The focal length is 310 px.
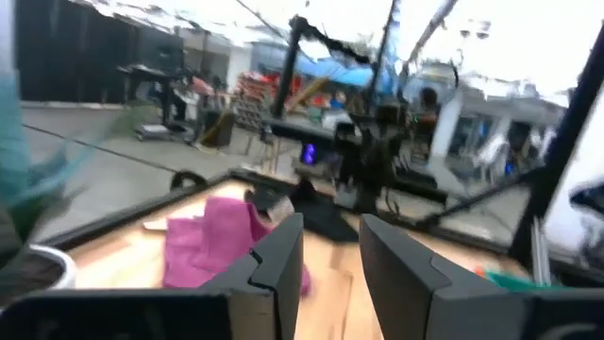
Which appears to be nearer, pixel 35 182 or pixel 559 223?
pixel 35 182

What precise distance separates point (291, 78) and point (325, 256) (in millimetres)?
842

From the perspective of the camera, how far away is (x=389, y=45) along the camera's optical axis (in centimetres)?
116.0

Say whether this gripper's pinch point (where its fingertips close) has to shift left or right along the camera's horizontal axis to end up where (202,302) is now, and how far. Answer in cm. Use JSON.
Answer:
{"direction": "left", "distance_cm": 2.2}

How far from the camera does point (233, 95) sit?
4808 millimetres

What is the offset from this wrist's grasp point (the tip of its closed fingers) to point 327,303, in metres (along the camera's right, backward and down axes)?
(0.019, -0.293, 0.154)

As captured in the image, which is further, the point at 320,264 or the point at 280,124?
the point at 280,124

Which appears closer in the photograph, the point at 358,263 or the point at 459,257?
the point at 358,263

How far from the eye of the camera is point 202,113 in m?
4.504

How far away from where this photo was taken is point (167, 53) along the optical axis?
4.295 metres

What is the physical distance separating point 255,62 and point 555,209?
465.5 centimetres

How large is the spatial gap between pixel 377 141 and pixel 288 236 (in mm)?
519

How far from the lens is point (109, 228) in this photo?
44.9cm

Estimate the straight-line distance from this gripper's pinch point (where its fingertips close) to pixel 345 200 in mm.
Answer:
694

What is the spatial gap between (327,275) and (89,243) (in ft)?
1.118

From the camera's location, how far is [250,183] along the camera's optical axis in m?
0.834

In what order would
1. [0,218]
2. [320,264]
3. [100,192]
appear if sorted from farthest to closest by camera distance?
[100,192]
[320,264]
[0,218]

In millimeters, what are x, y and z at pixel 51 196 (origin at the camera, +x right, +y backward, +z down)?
(-209, -249, 20)

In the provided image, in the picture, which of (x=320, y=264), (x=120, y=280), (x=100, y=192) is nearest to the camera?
(x=120, y=280)

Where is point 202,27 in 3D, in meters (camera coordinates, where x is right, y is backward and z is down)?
(-1.551, -4.607, -2.197)

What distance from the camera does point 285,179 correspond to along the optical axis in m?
0.880

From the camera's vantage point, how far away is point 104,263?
0.379 meters

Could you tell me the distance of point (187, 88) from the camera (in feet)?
14.418

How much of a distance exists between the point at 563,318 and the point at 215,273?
0.408 metres

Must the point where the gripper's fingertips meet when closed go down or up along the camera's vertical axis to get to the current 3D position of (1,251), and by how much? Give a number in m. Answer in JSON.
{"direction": "down", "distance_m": 0.042}

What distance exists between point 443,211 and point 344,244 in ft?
1.055

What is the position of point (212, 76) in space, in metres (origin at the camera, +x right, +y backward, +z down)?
(-1.447, -4.803, -1.524)
